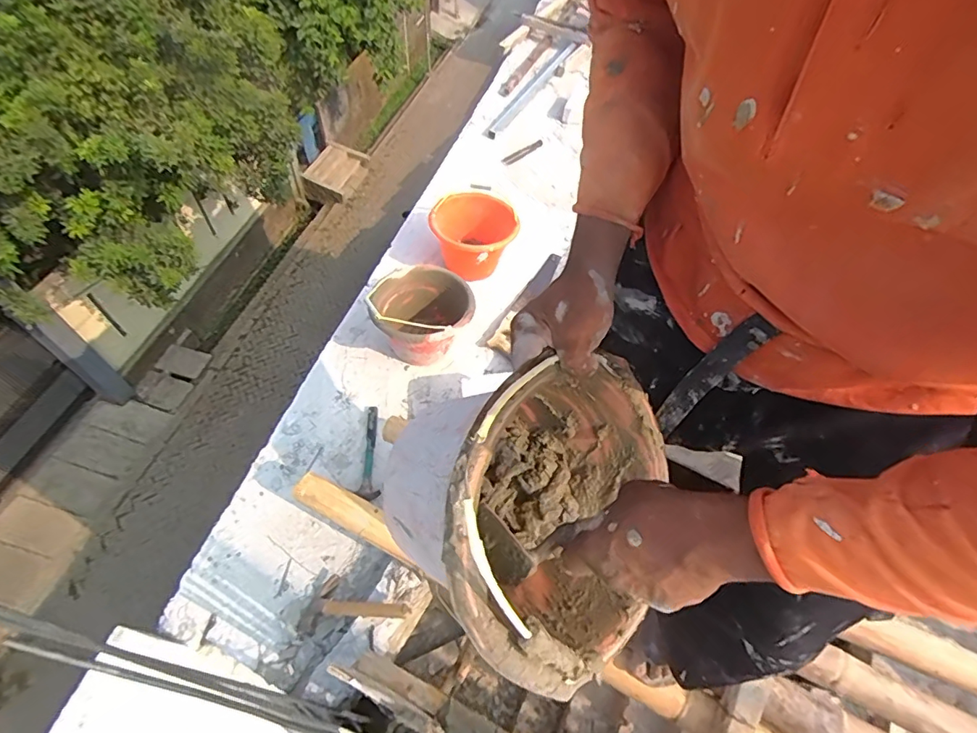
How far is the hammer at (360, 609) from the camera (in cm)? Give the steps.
Edges: (296, 628), (409, 607)
Physical size parallel to the image plane ≈ 24.7 cm
Size in the image = sqrt((409 - 296)^2 + (628 - 607)^2) = 115 px
Focal length ≈ 500 px
Distance from the camera = focal length * physical size / size in the image = 500 * 24.7 / 115 = 107.4 cm
